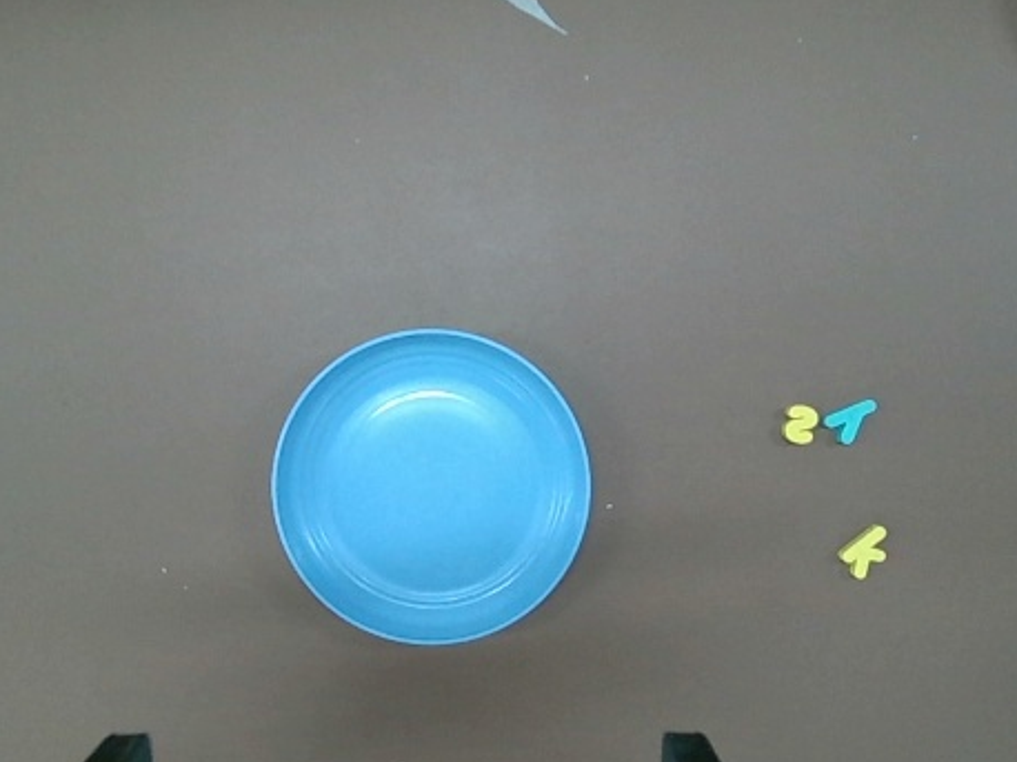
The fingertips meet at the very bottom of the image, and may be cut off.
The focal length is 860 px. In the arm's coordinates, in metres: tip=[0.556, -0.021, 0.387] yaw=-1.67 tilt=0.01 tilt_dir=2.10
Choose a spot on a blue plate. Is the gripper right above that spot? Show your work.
Blue plate: at (429, 483)
Where the gripper would land: (453, 468)
Error right in the picture ≈ -0.016 m
Error up in the picture ≈ -0.009 m
Picture right, in the arm's axes = (cos(yaw), sin(yaw)) = (cos(-1.67), sin(-1.67)) = (-0.099, -0.995)
Picture up, in the arm's axes = (-sin(yaw), cos(yaw)) = (0.995, -0.099)
Move = error right · picture right + error up · picture up = -0.016 · (-0.099, -0.995) + (-0.009) · (0.995, -0.099) = (-0.007, 0.017) m
Target = tip + move = (0.556, -0.021) + (-0.007, 0.017) = (0.549, -0.004) m
Length of the move = √((-0.007)² + 0.017²) = 0.018 m
Lined up (within 0.02 m)? 0.018 < 0.02, so yes
